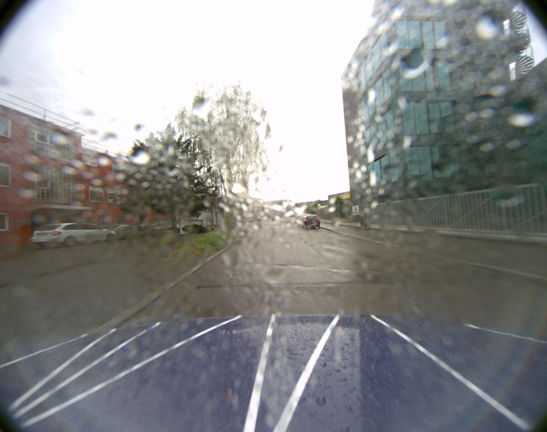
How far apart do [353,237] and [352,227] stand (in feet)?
20.7

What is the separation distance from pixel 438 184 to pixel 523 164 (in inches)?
297

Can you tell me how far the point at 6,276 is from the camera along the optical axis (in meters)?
5.49

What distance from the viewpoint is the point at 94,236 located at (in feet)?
42.4

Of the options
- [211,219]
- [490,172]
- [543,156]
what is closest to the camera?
[543,156]

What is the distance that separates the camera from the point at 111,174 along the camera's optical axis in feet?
71.4

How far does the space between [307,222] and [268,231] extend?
14.0 feet

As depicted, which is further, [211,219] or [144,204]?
[211,219]

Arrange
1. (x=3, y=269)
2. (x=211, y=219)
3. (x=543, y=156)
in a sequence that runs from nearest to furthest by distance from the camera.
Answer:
1. (x=3, y=269)
2. (x=543, y=156)
3. (x=211, y=219)

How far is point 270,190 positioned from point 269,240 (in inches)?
271

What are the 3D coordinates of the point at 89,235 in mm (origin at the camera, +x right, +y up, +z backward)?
(-12156, -1145, -12628)

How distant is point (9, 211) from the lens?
1270 centimetres

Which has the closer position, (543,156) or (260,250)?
(260,250)

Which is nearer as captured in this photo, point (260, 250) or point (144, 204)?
point (260, 250)

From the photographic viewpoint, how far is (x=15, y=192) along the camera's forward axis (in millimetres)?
13009

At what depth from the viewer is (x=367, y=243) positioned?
10.2 m

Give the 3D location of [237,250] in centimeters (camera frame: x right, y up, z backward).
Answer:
(-183, -162, -958)

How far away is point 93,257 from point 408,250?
12953 millimetres

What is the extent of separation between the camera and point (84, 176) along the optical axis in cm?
1933

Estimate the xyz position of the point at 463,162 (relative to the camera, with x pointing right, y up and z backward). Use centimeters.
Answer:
(1740, 508, -1770)

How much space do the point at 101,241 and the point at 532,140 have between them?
35016 millimetres

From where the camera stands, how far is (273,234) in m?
18.0

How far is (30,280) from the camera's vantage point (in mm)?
5173
